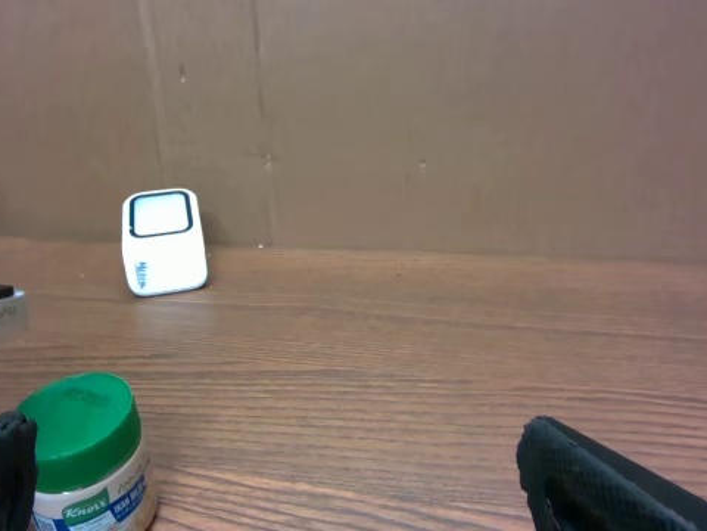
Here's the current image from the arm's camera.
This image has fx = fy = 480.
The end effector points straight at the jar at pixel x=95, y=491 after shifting 10.1 cm left and 13.4 cm down.
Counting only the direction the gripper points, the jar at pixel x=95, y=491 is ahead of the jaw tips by 9.9 cm.
